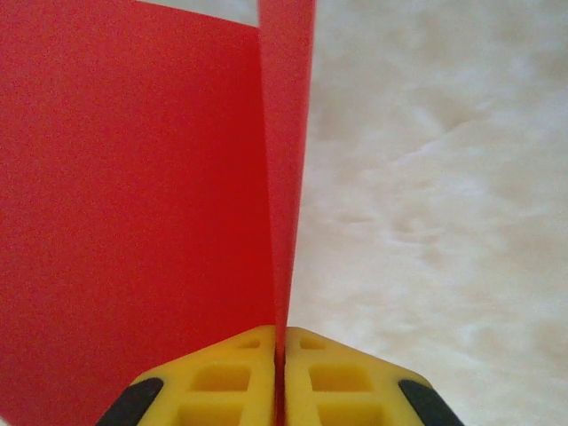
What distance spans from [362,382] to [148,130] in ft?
0.67

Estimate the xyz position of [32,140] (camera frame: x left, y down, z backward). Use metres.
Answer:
(0.158, -0.048, -0.222)

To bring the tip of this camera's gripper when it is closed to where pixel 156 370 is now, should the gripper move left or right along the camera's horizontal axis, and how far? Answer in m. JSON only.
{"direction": "left", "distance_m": 0.024}

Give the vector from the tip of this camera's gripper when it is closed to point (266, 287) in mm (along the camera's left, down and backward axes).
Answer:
(8, 10, -122)

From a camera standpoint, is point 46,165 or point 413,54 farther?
point 413,54

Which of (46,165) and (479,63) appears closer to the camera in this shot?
(46,165)

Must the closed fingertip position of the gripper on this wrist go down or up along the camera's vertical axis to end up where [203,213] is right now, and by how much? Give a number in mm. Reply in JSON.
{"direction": "up", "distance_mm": 36}

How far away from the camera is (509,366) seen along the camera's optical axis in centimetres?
23.3

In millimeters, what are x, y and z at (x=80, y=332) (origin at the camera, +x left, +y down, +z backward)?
(124, 73, -216)

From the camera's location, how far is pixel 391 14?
0.797 ft

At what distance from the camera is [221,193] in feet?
0.72

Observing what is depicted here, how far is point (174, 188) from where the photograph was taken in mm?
221

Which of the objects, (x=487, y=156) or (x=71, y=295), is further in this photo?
(x=487, y=156)

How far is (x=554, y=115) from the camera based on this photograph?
9.84 inches

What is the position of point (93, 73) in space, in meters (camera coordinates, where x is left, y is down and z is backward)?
(0.119, -0.092, -0.223)

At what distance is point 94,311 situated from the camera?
217 millimetres

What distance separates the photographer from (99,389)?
0.701ft

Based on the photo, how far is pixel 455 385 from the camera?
9.00 inches

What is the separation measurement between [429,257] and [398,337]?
0.186 feet

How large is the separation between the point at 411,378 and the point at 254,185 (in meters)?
0.17

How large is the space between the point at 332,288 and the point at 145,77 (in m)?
0.18

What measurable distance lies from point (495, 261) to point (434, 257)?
4.5 cm

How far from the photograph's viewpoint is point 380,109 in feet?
0.78

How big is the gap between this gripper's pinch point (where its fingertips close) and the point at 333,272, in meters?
0.14

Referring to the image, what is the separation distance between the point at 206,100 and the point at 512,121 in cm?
21.4
